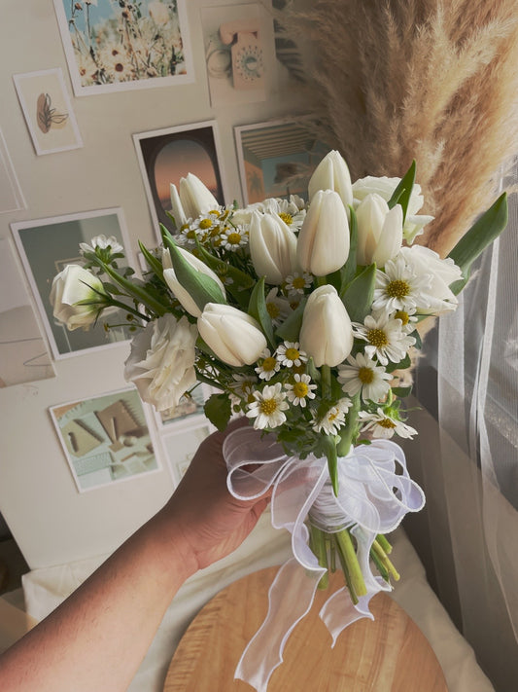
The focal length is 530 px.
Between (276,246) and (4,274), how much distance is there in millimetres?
716

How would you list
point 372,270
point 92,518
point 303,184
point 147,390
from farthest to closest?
point 92,518 → point 303,184 → point 147,390 → point 372,270

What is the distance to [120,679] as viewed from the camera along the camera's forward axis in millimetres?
743

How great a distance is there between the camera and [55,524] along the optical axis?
138cm

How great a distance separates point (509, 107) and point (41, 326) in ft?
2.97

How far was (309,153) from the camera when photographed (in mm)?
1021

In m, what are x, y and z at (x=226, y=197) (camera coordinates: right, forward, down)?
(-0.06, 1.03, -0.29)

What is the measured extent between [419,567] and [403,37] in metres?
1.07

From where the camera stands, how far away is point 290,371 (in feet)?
1.62

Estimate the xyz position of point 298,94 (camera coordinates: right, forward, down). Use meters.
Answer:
(0.07, 0.96, -0.46)

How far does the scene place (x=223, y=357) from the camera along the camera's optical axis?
49cm

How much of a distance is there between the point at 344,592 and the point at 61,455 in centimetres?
73

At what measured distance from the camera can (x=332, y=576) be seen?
3.51 ft

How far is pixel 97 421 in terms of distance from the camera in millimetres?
1240

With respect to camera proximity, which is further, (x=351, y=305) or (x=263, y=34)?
(x=263, y=34)

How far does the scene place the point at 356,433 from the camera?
2.09ft

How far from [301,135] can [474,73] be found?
391 mm

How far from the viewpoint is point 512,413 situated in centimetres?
82

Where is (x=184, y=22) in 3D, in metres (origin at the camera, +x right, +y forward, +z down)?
(-0.12, 0.86, -0.53)

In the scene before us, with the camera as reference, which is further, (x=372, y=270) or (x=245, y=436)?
(x=245, y=436)

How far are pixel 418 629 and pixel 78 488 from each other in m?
0.85

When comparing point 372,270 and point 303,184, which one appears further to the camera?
point 303,184

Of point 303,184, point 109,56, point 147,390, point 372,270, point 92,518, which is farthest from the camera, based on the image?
point 92,518
